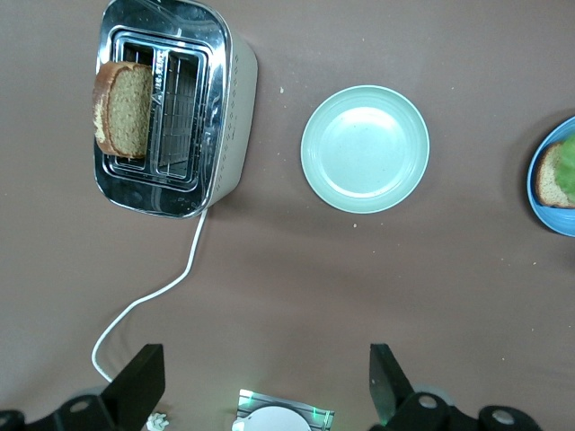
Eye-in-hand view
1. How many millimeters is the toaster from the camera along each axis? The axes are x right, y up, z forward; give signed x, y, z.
-94, 166, 379
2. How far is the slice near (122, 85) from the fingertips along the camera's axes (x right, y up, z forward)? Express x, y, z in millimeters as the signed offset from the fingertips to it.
-168, 204, 203
